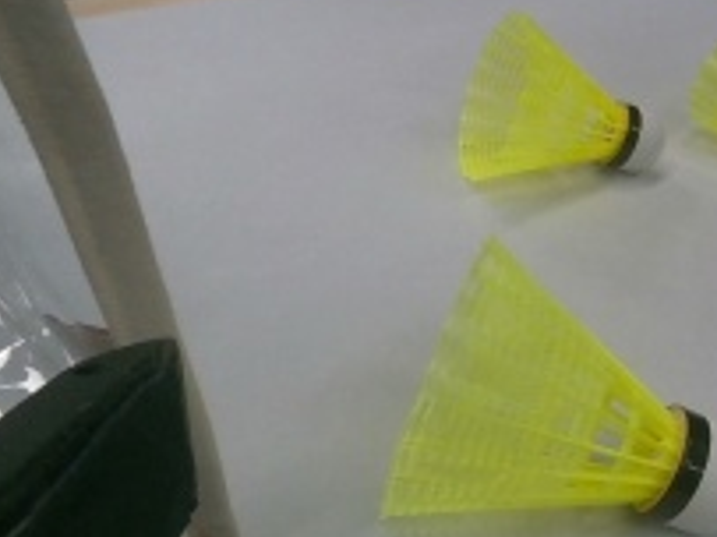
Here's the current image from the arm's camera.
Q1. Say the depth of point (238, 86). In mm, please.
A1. Around 373 mm.

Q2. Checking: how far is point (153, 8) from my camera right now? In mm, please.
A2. Approximately 448 mm.

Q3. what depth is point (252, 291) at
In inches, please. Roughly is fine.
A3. It's roughly 10 in from the lens.

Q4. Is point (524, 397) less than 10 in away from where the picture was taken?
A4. Yep.

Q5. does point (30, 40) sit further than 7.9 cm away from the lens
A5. Yep.

